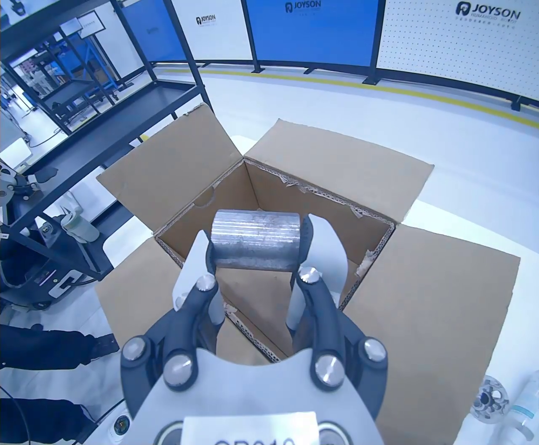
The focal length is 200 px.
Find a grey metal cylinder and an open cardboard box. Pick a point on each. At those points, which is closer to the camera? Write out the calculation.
Grey metal cylinder: pixel (252, 234), depth: about 10.9 cm
Open cardboard box: pixel (332, 190), depth: about 31.1 cm
Depths: 10.9 < 31.1
Answer: grey metal cylinder
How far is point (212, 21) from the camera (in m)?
2.500
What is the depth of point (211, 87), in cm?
265.6
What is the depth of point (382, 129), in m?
1.573
